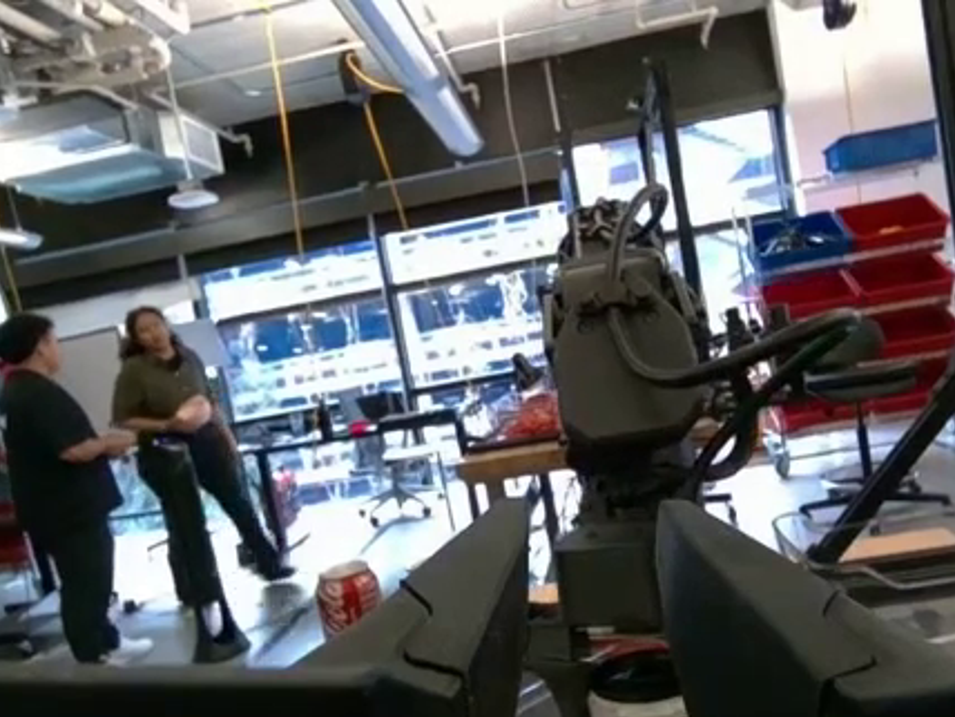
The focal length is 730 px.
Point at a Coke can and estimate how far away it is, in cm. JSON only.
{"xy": [346, 595], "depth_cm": 74.6}
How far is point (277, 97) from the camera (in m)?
4.653
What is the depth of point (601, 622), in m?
0.310
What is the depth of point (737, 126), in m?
4.610
